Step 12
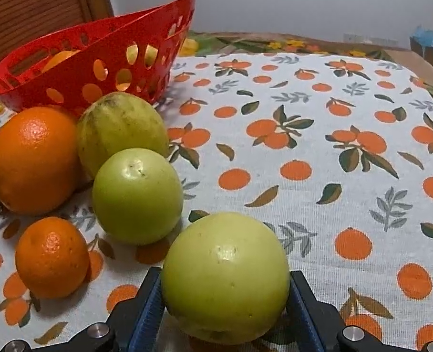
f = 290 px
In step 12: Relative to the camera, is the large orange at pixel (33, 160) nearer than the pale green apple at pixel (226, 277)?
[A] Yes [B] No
B
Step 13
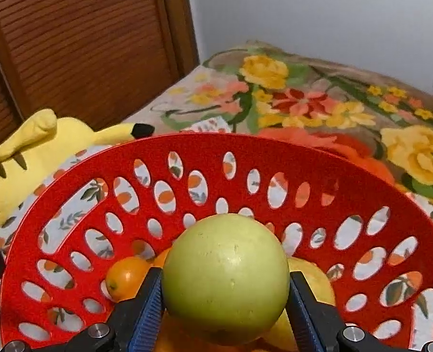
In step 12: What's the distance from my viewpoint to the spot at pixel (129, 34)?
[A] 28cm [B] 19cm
B
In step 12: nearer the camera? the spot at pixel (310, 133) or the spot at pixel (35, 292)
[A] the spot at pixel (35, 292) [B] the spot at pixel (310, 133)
A
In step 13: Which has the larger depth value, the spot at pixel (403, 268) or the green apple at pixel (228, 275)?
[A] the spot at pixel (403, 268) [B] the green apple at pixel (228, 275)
A
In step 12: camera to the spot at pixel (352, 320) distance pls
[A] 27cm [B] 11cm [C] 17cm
B
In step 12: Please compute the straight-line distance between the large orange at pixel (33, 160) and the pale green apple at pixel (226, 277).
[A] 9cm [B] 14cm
B
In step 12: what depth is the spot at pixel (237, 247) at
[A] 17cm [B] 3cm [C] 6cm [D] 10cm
D
